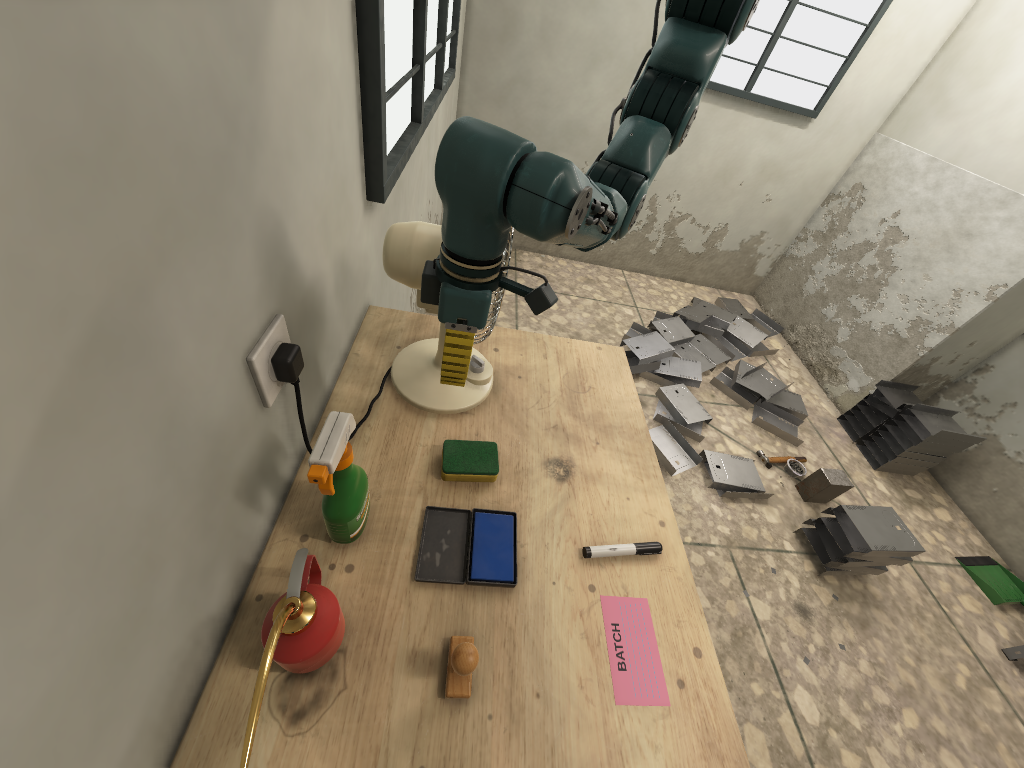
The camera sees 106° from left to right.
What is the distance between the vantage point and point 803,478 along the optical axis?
2.094m

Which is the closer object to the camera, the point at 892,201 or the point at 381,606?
the point at 381,606

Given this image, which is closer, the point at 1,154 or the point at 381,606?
the point at 1,154

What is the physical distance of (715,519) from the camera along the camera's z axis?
5.903 ft

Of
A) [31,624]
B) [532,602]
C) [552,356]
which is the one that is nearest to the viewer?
[31,624]

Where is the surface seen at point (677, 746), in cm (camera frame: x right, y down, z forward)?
(20.4, 44.6, 48.1)

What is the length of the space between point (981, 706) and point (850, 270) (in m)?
2.350

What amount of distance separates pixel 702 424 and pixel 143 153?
2.395 metres

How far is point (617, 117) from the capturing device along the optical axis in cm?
253.6

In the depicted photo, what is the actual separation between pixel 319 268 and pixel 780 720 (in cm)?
190.2

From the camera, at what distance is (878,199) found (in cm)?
251.5

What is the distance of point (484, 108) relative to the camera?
8.204 feet

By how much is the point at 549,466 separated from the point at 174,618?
0.529 metres

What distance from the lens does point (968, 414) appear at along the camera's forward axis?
220.8 cm

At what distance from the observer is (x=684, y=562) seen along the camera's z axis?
2.129 feet

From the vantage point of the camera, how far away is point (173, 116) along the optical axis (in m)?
0.281

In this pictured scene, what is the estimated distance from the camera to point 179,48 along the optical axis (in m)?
0.277

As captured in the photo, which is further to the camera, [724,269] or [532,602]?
[724,269]

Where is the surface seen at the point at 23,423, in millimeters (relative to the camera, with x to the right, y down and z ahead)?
(-263, 21, 211)

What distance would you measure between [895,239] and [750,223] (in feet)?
2.934

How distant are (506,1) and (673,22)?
2.282 meters

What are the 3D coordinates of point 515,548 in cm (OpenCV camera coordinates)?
(0.5, 25.0, 59.4)

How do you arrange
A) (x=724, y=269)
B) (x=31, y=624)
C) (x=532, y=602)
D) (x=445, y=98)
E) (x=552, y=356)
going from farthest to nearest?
(x=724, y=269) > (x=445, y=98) > (x=552, y=356) > (x=532, y=602) > (x=31, y=624)
